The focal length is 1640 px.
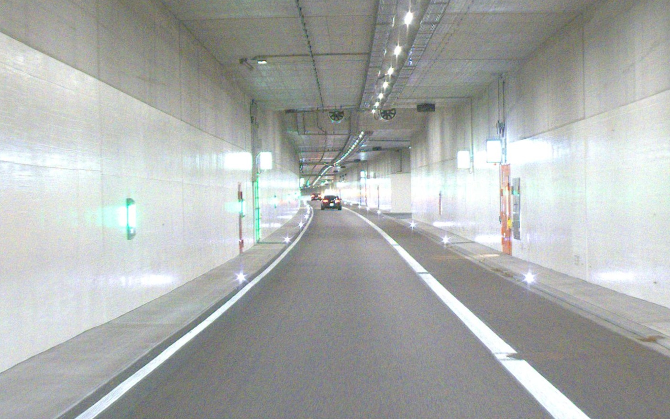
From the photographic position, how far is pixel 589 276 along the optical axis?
30.3 m

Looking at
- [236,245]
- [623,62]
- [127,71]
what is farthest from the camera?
[236,245]

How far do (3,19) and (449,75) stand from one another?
34.4 metres

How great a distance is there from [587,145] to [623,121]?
436 cm

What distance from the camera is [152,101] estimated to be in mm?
24359

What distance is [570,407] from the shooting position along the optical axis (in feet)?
39.6

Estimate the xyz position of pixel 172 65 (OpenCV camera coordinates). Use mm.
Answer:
(-2652, -2335, 26853)

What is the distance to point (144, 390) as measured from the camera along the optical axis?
13.3 m

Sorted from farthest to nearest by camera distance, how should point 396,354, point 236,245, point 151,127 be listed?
1. point 236,245
2. point 151,127
3. point 396,354

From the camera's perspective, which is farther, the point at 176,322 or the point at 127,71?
the point at 127,71

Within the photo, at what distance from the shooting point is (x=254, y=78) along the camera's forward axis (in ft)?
154

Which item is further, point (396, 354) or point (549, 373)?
point (396, 354)

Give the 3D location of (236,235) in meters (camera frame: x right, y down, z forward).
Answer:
(-2.34, 0.61, 39.30)

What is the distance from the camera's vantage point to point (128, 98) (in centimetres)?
2170

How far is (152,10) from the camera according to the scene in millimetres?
24807

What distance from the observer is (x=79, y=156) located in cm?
1804

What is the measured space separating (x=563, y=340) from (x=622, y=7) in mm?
11098

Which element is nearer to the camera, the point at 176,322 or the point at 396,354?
the point at 396,354

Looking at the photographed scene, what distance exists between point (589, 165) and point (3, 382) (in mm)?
19698

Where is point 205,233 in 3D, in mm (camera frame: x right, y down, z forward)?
(-2492, 467, 31734)

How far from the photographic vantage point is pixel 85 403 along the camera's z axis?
12.2 m

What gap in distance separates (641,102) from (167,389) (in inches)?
560

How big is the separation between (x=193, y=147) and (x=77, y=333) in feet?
41.4
